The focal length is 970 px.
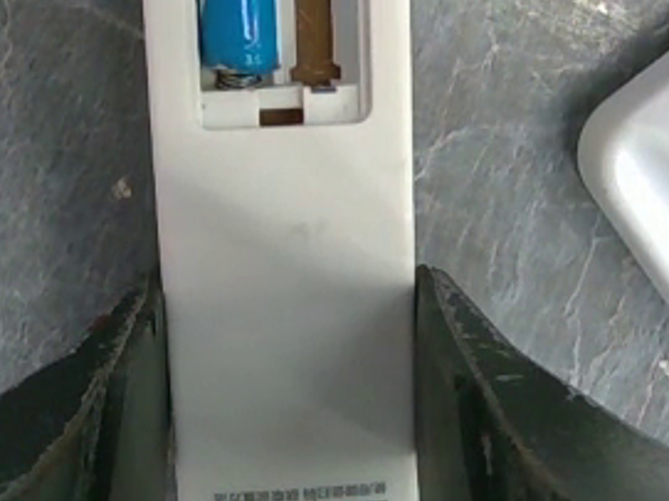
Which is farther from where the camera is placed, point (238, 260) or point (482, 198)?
point (482, 198)

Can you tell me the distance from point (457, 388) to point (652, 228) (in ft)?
0.191

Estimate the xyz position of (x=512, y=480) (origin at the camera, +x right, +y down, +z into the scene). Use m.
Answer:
(0.014, 0.017, 0.076)

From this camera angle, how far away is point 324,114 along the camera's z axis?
0.129m

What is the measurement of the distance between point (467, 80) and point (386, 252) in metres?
0.035

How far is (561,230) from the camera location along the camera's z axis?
15.8 cm

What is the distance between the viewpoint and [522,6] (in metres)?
0.148

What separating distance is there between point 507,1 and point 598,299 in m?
0.052

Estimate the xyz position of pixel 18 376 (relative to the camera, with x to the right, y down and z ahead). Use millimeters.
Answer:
(-50, 20, 153)

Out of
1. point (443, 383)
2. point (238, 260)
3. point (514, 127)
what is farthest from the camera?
point (514, 127)

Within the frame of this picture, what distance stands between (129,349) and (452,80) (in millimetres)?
69

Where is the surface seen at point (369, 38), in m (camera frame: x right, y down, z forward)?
(0.005, -0.028, 0.126)

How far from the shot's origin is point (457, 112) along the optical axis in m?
0.151

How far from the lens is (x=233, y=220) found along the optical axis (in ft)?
0.427

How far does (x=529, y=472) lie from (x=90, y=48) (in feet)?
0.316

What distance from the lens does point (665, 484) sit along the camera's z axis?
7.2 centimetres

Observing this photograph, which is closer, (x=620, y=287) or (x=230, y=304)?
(x=230, y=304)

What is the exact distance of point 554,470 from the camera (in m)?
0.077

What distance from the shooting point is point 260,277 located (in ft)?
0.434

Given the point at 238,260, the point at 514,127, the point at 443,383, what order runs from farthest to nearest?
the point at 514,127
the point at 238,260
the point at 443,383

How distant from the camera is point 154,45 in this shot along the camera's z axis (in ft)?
0.407

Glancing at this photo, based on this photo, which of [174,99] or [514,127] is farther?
[514,127]
